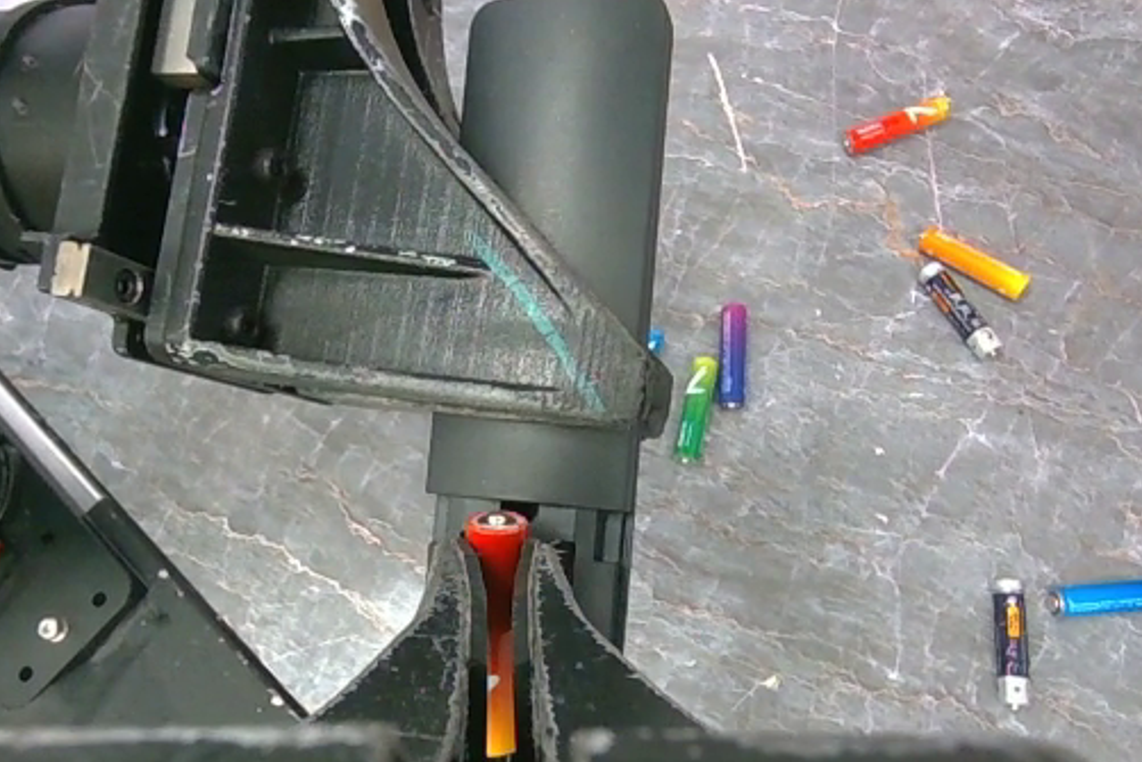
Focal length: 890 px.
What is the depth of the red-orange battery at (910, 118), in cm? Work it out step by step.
Actual span ≈ 4.8 cm
Edge pixels: (844, 145), (950, 103)
Apparent span = √((950 - 844)² + (145 - 103)²) = 114 px
Distance from the camera = focal length × actual span / apparent span = 890 × 4.8 / 114 = 37.5 cm
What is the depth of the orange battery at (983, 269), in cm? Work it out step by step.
Actual span ≈ 4.3 cm
Edge pixels: (921, 237), (1024, 290)
Apparent span = √((1024 - 921)² + (290 - 237)²) = 116 px
Distance from the camera = focal length × actual span / apparent span = 890 × 4.3 / 116 = 33.0 cm
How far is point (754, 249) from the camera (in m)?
0.37
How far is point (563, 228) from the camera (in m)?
0.16
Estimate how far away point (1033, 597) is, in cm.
30.8
